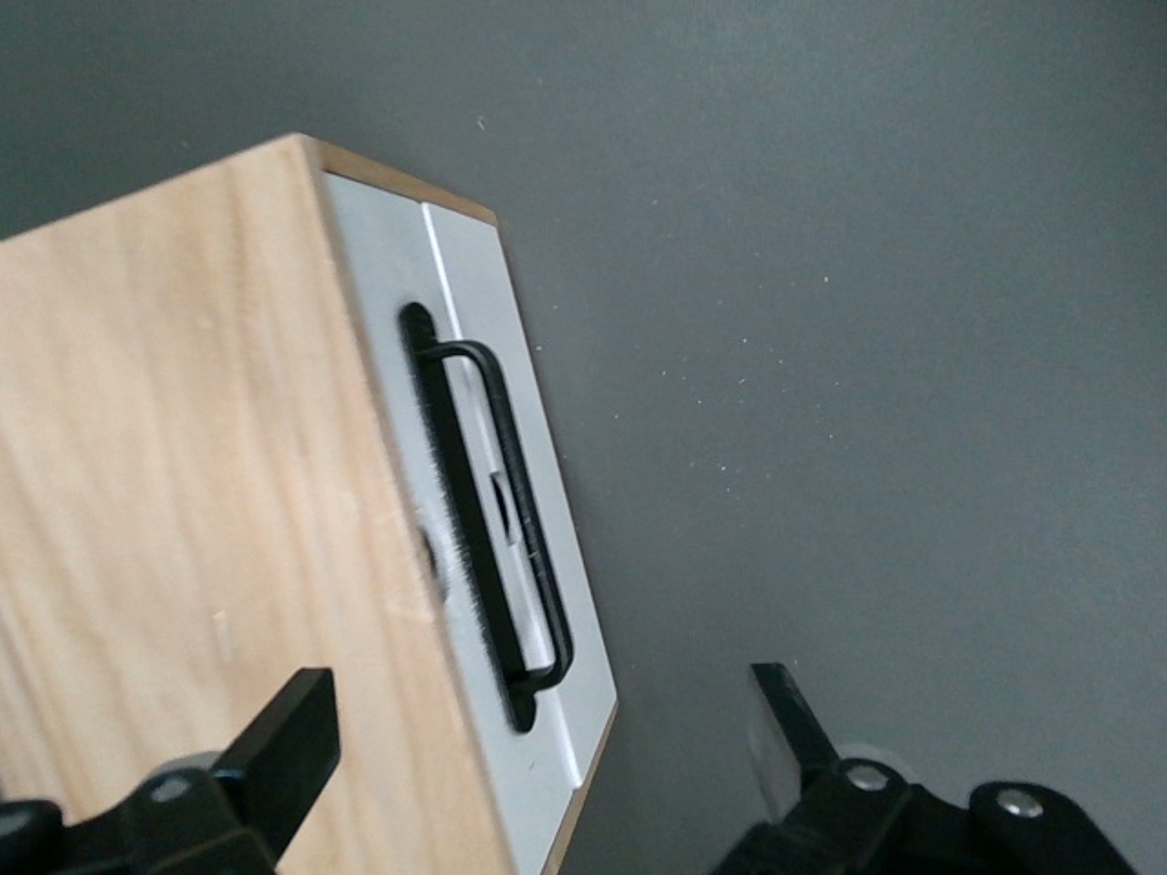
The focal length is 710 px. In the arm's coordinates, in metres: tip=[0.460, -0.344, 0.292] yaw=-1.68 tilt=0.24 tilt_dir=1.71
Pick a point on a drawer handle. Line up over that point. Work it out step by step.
Drawer handle: at (524, 682)
Spot straight below the gripper: (681, 472)
Offset right in the picture: about -0.055 m
Offset up in the picture: about -0.068 m
Picture right, in the arm's axes = (cos(yaw), sin(yaw)) = (cos(-1.68), sin(-1.68)) = (-0.109, -0.994)
Picture up, in the arm's axes = (-sin(yaw), cos(yaw)) = (0.994, -0.109)
Move = offset right * picture right + offset up * picture up = -0.055 * (-0.109, -0.994) + (-0.068) * (0.994, -0.109) = (-0.062, 0.062) m
Target = tip + move = (0.460, -0.344) + (-0.062, 0.062) = (0.398, -0.282) m
Distance to move = sqrt((-0.062)^2 + 0.062^2) = 0.088 m
Lined up to begin with (within 0.02 m)? 0.088 >= 0.02, so no
